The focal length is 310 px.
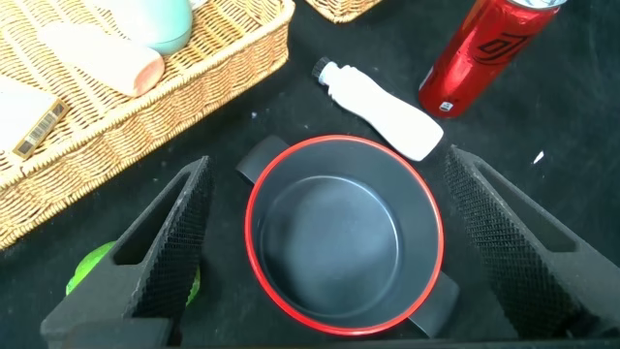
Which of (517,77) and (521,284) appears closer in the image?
(521,284)

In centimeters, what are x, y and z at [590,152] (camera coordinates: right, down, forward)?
(33.3, -2.4, 36.0)

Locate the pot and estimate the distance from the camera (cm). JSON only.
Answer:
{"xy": [344, 237], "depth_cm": 29.1}

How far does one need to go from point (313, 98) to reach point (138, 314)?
0.311 m

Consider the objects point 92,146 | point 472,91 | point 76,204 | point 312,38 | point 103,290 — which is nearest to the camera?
point 103,290

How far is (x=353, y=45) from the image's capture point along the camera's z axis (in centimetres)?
38.9

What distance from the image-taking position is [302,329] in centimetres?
25.7

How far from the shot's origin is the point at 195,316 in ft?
0.828

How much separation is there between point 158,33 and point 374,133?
24.3 centimetres

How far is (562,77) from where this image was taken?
0.403 meters

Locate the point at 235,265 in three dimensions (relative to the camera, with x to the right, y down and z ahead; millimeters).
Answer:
(-59, 80, 271)

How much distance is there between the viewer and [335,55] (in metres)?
0.378

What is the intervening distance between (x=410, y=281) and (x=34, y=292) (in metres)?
0.299

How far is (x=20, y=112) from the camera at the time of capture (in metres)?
0.272

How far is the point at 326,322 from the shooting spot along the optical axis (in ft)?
0.819

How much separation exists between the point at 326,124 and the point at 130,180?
20.2 centimetres

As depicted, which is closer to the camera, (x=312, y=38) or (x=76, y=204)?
(x=76, y=204)

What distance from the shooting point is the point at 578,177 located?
34.5 centimetres
